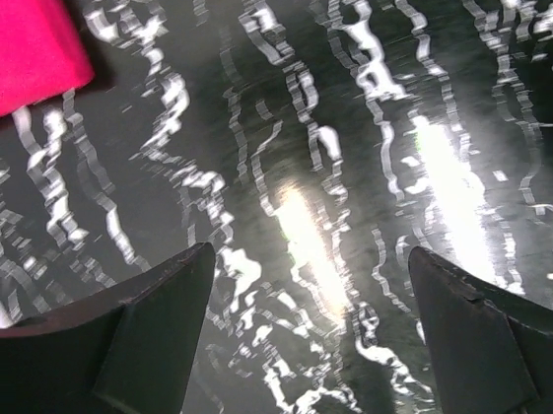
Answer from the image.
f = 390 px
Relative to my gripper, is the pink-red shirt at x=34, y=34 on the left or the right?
The answer is left.

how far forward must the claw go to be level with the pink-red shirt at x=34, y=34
0.183 metres along the approach axis.

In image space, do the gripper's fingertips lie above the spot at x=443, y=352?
Yes.

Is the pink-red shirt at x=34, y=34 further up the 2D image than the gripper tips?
Yes.

